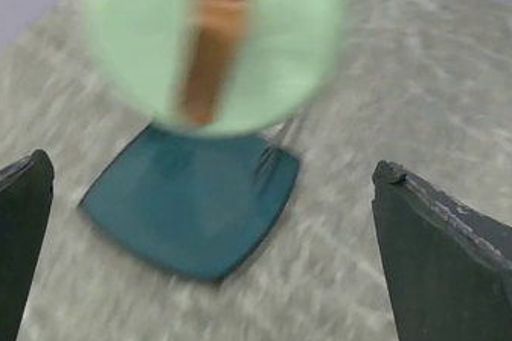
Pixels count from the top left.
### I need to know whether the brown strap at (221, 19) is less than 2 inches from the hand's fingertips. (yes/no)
no

